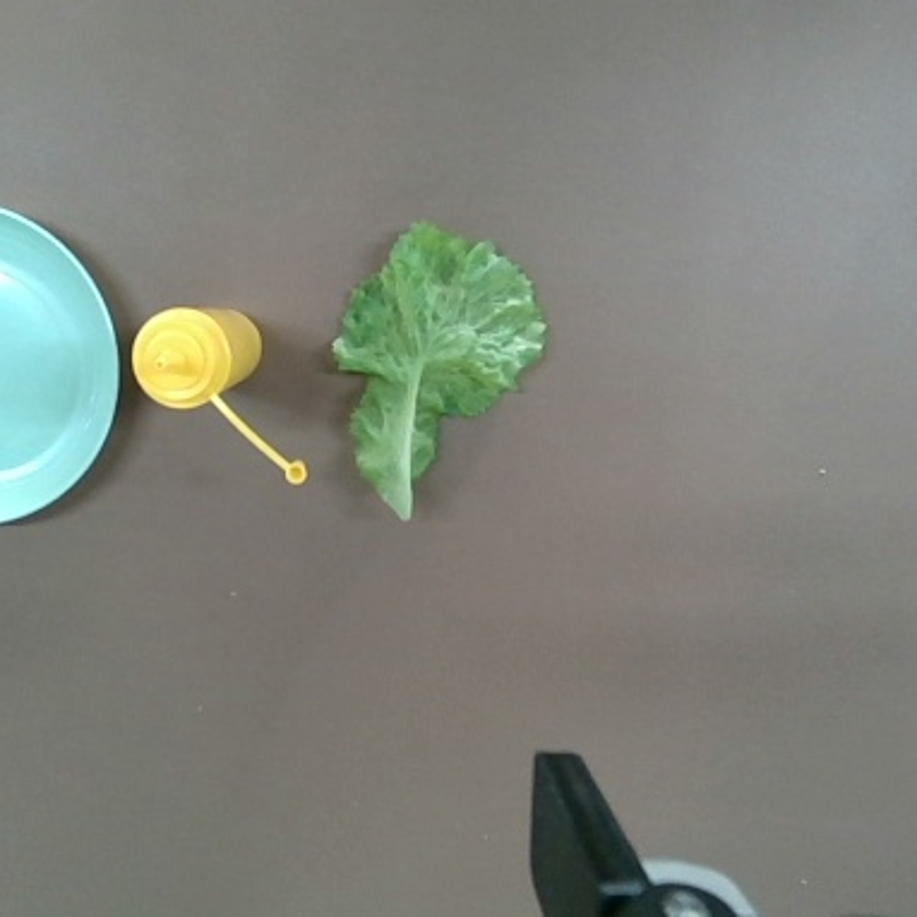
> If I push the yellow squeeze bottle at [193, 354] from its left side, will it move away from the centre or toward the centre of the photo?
Toward the centre.
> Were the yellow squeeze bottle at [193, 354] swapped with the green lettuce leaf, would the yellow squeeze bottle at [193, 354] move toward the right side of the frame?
Yes.
